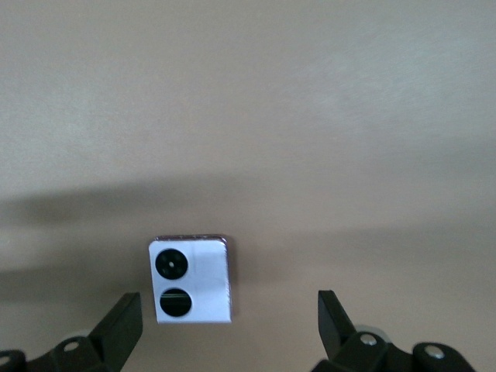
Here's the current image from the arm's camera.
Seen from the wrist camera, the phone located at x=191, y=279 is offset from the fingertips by 0.04 metres to the left.
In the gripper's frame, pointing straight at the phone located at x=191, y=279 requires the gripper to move down.
